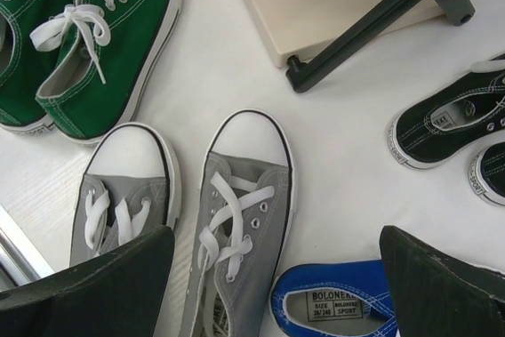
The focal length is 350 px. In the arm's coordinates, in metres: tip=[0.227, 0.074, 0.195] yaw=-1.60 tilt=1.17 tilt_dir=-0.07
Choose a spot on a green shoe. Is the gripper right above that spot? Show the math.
Green shoe: pixel (82, 98)
Spot straight below the gripper: (260, 264)
Offset right in the picture ≈ -0.152 m
Offset up in the picture ≈ 0.132 m
Picture right, in the arm's axes = (cos(yaw), sin(yaw)) = (cos(-1.60), sin(-1.60)) = (-0.029, -1.000)
Picture up, in the arm's axes = (-sin(yaw), cos(yaw)) = (1.000, -0.029)
Move = offset right * picture right + offset up * picture up = -0.152 * (-0.029, -1.000) + 0.132 * (1.000, -0.029) = (0.136, 0.148) m
Goal = tip + move = (0.227, 0.074) + (0.136, 0.148) = (0.363, 0.222) m
Distance to move = sqrt(0.136^2 + 0.148^2) = 0.201 m
Lined up (within 0.02 m)? 0.201 >= 0.02, so no
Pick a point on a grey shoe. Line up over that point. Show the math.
Grey shoe: pixel (242, 231)
Spot straight below the gripper: (260, 264)
Offset right in the picture ≈ -0.015 m
Offset up in the picture ≈ 0.023 m
Picture right, in the arm's axes = (cos(yaw), sin(yaw)) = (cos(-1.60), sin(-1.60)) = (-0.029, -1.000)
Picture up, in the arm's axes = (-sin(yaw), cos(yaw)) = (1.000, -0.029)
Move = offset right * picture right + offset up * picture up = -0.015 * (-0.029, -1.000) + 0.023 * (1.000, -0.029) = (0.023, 0.014) m
Goal = tip + move = (0.227, 0.074) + (0.023, 0.014) = (0.250, 0.088) m
Distance to move = sqrt(0.023^2 + 0.014^2) = 0.027 m
Lined up before the move (within 0.02 m)? 0.027 >= 0.02, so no
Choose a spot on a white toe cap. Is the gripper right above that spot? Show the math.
White toe cap: pixel (250, 135)
Spot straight below the gripper: (260, 264)
Offset right in the picture ≈ -0.011 m
Offset up in the picture ≈ 0.113 m
Picture right, in the arm's axes = (cos(yaw), sin(yaw)) = (cos(-1.60), sin(-1.60)) = (-0.029, -1.000)
Picture up, in the arm's axes = (-sin(yaw), cos(yaw)) = (1.000, -0.029)
Move = offset right * picture right + offset up * picture up = -0.011 * (-0.029, -1.000) + 0.113 * (1.000, -0.029) = (0.113, 0.008) m
Goal = tip + move = (0.227, 0.074) + (0.113, 0.008) = (0.340, 0.082) m
Distance to move = sqrt(0.113^2 + 0.008^2) = 0.113 m
Lined up (within 0.02 m)? 0.113 >= 0.02, so no
